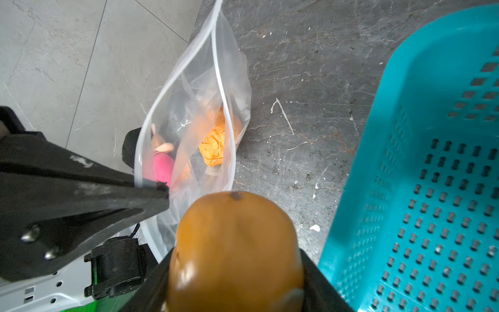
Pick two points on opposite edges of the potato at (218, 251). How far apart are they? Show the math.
Real span: about 5.3 cm
Edges: (172, 251), (299, 251)
Span in the image = 299 - 172 = 127 px
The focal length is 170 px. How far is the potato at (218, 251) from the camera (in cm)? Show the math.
Depth = focal length * real span / span in the image = 170 * 5.3 / 127 = 7.1 cm
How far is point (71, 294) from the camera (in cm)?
26.9
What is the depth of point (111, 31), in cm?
43.3
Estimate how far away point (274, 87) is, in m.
0.297
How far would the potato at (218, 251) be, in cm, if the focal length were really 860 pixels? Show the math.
Depth = focal length * real span / span in the image = 860 * 5.3 / 127 = 35.9 cm
